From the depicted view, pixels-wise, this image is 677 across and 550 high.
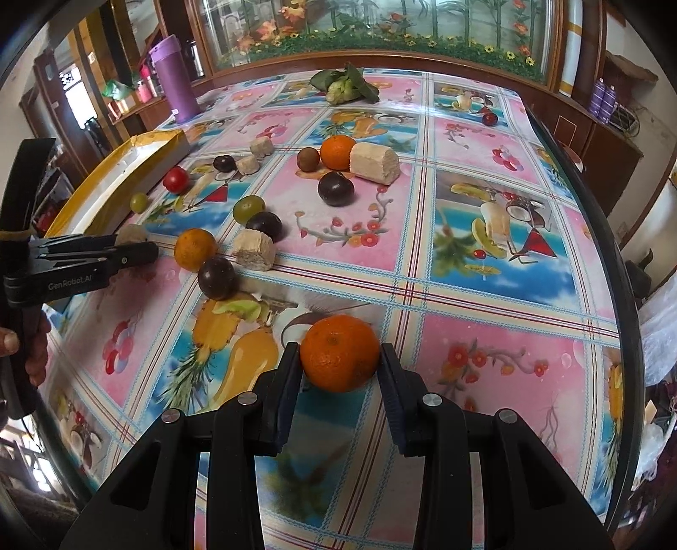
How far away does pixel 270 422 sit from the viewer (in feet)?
0.220

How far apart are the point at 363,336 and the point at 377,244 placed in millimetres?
84

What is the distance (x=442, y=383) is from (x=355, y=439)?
0.052 meters

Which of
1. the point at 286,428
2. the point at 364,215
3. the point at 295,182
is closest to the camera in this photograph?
the point at 286,428

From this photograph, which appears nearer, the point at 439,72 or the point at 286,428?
the point at 286,428

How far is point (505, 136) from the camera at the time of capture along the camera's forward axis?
0.847 ft

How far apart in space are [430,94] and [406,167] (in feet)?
0.827

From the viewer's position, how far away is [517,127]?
276mm

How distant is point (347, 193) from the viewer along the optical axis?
0.184 metres

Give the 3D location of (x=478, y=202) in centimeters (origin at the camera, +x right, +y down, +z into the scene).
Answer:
(11.8, -6.6, 18.7)

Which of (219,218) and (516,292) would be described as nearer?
(516,292)

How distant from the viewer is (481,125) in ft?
0.907

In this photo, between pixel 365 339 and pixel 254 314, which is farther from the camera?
pixel 254 314

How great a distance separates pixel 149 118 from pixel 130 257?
179.2cm

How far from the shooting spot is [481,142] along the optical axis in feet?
0.808

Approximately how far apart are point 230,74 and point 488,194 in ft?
4.959

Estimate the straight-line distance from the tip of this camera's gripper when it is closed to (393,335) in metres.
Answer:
0.031

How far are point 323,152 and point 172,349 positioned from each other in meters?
0.197

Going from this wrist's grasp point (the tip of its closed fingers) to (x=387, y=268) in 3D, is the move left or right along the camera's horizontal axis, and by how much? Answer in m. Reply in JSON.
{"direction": "right", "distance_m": 0.031}

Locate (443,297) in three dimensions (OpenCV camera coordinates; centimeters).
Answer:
(6.3, 0.9, 14.5)

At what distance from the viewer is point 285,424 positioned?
73mm

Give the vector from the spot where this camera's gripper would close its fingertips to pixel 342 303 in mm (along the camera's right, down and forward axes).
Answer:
(2, -25, 21)

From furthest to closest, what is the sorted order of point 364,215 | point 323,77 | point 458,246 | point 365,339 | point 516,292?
point 323,77, point 364,215, point 458,246, point 516,292, point 365,339

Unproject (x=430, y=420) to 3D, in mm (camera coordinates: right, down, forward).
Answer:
(28, 41, 67)

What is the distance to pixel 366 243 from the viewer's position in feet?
0.568

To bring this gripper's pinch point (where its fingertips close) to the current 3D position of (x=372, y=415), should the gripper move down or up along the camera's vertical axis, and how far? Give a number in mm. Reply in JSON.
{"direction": "down", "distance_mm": 28}

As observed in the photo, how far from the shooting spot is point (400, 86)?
0.347m
